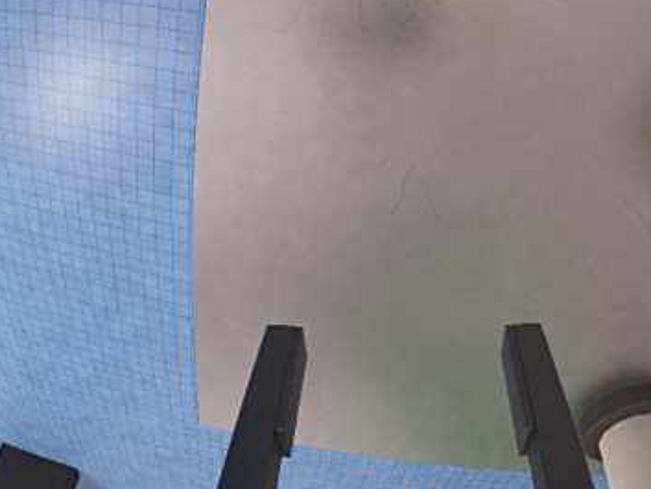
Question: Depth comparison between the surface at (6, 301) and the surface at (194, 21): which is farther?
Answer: surface at (6, 301)

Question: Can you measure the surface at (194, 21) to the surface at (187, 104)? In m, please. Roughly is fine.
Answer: 0.16

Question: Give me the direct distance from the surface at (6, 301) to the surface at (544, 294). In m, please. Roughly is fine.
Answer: 1.55

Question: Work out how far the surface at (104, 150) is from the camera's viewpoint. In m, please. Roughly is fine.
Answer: 1.11

